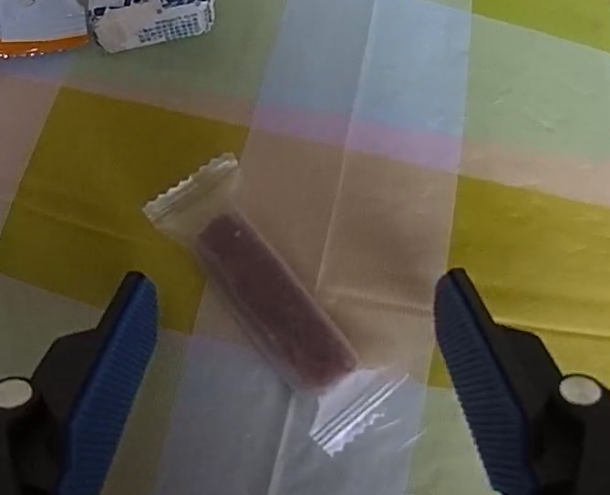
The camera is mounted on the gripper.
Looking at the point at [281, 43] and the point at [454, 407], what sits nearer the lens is the point at [454, 407].
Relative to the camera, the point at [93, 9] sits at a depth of 136 millimeters.
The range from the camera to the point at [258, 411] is 126 millimeters.
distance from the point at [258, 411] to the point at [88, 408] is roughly 53 millimeters
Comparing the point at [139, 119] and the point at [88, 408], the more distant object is the point at [139, 119].
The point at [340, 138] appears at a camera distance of 145 millimeters.
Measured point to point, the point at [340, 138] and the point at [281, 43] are 34 millimeters apart.
